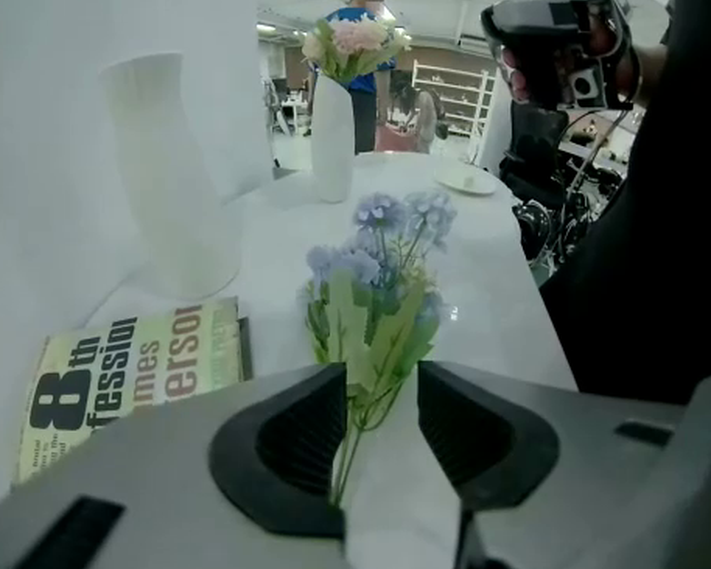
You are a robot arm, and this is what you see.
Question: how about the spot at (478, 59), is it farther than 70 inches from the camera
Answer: yes

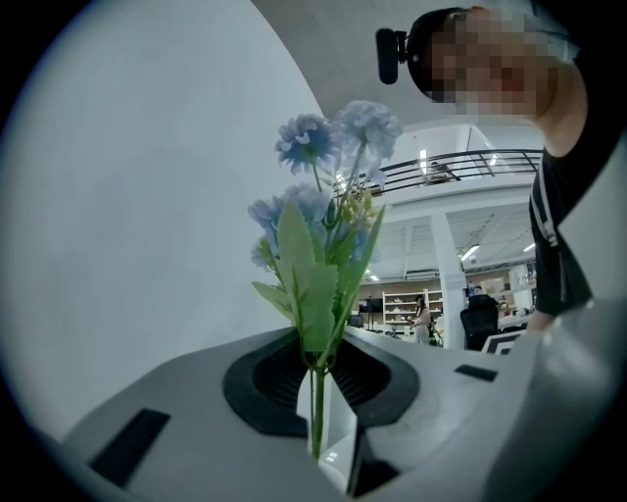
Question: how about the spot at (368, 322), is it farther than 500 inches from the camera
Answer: no

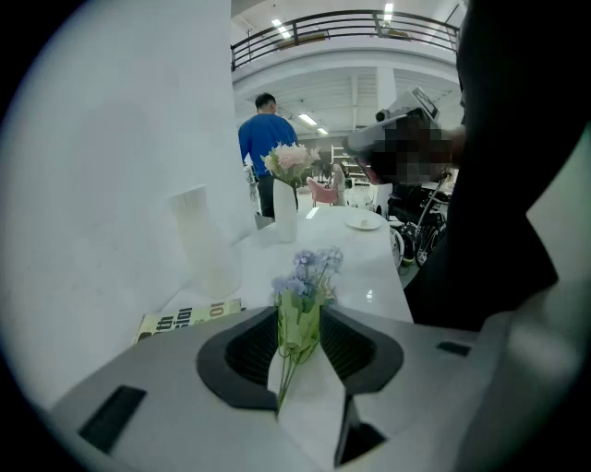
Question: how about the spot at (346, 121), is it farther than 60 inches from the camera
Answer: yes

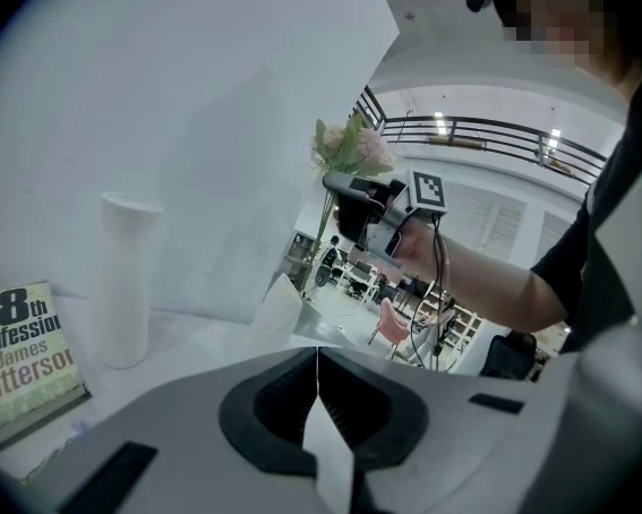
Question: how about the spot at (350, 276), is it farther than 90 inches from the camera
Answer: yes

